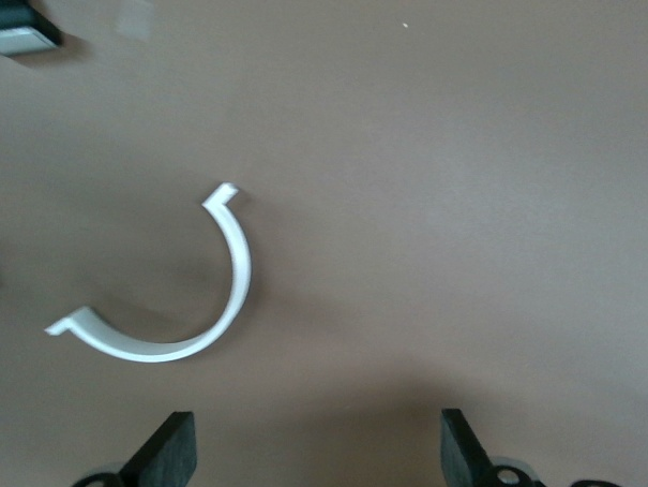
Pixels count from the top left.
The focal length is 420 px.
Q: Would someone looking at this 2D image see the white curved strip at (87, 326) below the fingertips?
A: no
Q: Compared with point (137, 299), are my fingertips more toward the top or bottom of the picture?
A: bottom
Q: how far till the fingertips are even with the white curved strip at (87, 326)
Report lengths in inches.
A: 7.2 inches
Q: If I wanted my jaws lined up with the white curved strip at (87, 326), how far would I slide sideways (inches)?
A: left 8.2 inches
